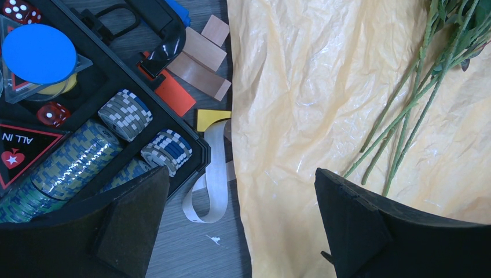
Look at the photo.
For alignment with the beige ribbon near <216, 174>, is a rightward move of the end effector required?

No.

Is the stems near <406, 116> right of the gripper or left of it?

Right.

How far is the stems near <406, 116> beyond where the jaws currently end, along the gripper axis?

7.0 in.

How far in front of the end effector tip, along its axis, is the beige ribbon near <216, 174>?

3.1 in.

